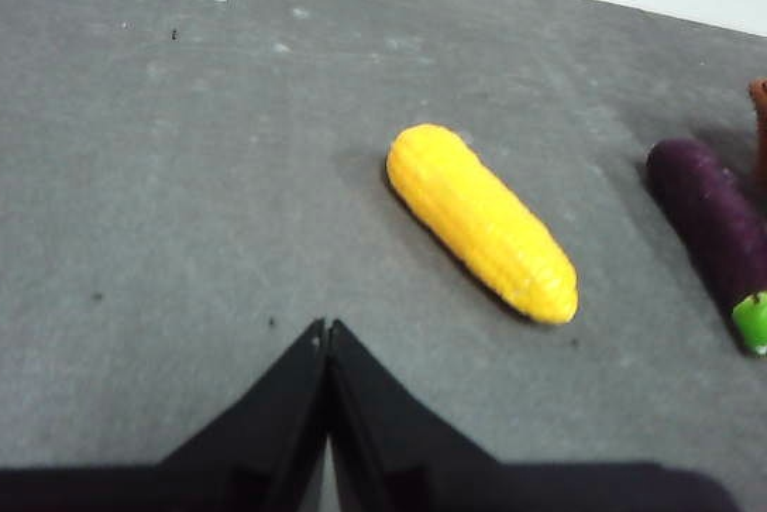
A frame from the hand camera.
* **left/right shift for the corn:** Right 7.5 cm
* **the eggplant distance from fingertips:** 32.6 cm
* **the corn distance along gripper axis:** 17.4 cm
